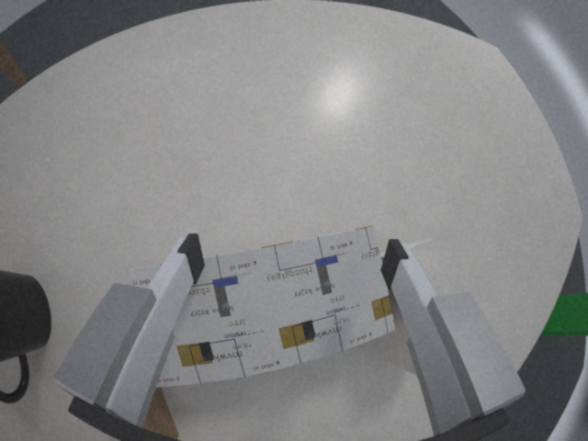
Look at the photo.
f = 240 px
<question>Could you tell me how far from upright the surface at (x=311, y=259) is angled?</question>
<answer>90°</answer>
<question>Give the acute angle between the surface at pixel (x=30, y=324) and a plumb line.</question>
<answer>3°</answer>
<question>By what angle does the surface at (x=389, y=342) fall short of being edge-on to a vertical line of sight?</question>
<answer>0°</answer>
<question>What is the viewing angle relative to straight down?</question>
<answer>18°</answer>
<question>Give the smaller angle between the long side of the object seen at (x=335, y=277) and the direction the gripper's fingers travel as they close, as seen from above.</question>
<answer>14°</answer>
